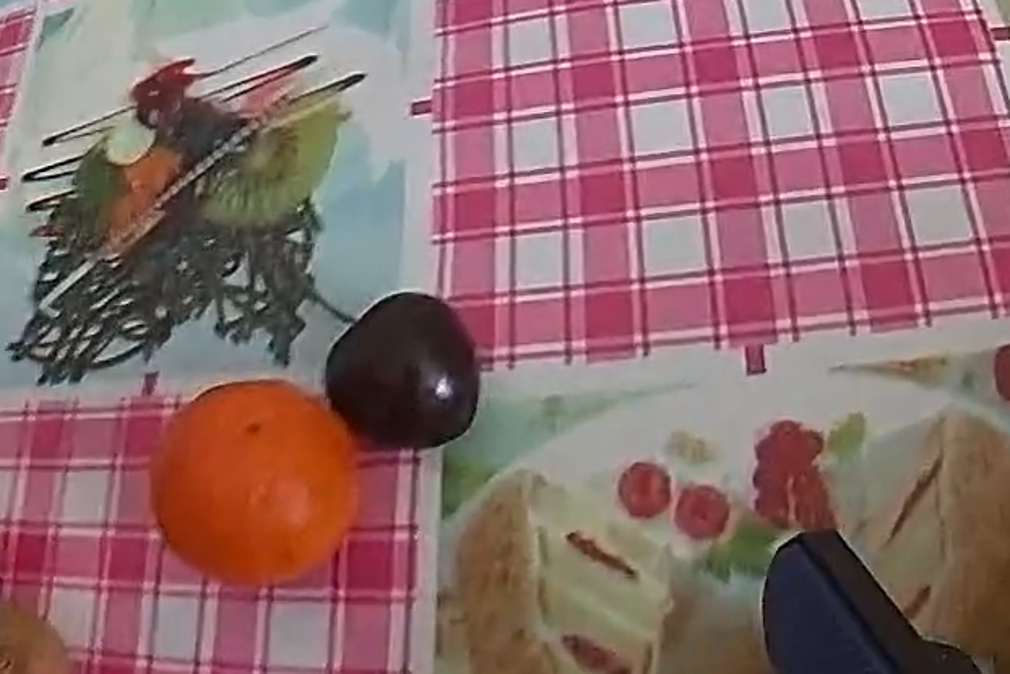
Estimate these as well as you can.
(1) Give me the range from the camera to the dark plum @ <405, 371>. Measure in inches.
Solution: 6.5
(2) narrower than 2 in, the dark plum @ <405, 371>? Answer yes or no.
Solution: yes
(3) What's the length of the vector from the small brown kiwi @ <23, 668> to the dark plum @ <405, 371> (inches)?
Solution: 3.5
